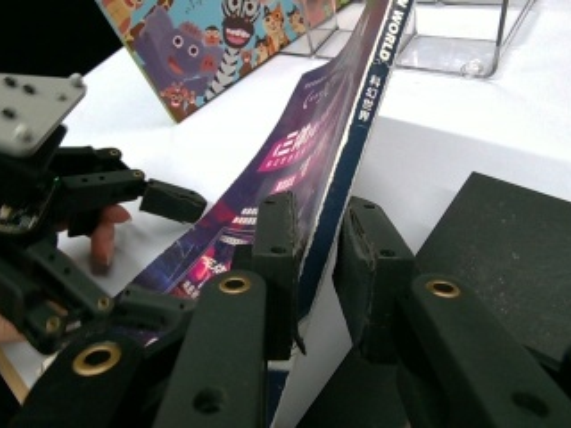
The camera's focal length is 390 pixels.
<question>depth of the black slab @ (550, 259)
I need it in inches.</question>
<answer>Depth: 6.2 inches.</answer>
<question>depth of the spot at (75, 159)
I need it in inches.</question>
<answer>Depth: 9.1 inches.</answer>
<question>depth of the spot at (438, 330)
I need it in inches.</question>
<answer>Depth: 2.4 inches.</answer>
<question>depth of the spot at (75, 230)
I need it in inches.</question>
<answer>Depth: 9.9 inches.</answer>
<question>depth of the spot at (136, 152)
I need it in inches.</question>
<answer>Depth: 13.7 inches.</answer>
